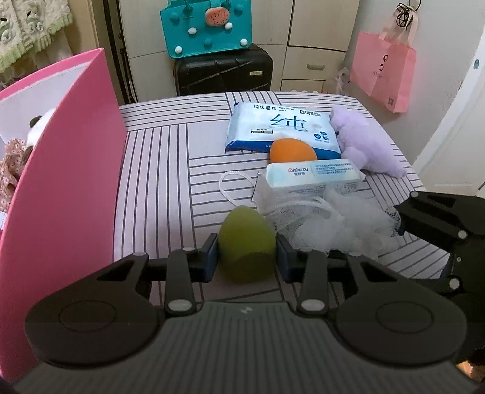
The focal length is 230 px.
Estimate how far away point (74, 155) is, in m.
0.11
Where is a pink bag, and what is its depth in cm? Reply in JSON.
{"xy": [384, 62], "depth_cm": 64.2}
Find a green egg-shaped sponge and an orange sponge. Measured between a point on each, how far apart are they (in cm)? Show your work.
Green egg-shaped sponge: at (246, 238), depth ≈ 13.4 cm
Orange sponge: at (285, 149), depth ≈ 19.5 cm
Gap in the image plane ≈ 7.3 cm
Depth gap = 19.5 - 13.4 = 6.1 cm
Distance = √(gap in the image plane² + depth gap²) = √(7.3² + 6.1²) = 9.5 cm
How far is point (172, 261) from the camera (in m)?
0.10
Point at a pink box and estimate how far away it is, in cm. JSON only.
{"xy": [56, 238], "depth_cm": 8.2}
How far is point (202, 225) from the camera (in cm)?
17.9
